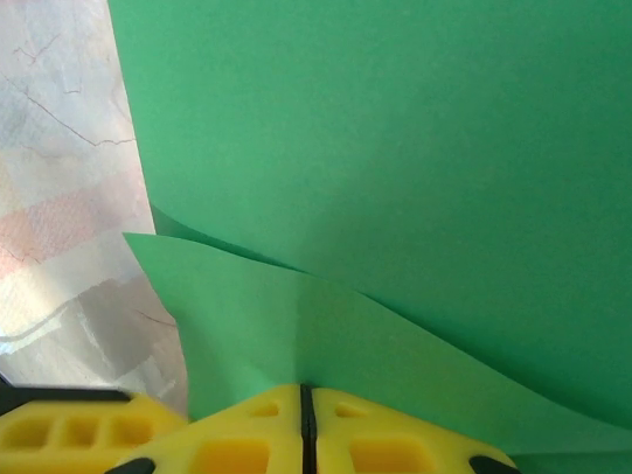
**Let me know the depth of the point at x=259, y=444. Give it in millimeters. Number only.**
68

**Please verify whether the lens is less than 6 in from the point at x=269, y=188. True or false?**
true

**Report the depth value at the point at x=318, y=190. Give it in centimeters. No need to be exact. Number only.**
7

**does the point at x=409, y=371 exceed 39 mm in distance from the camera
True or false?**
true

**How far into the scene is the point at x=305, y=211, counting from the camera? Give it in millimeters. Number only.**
71

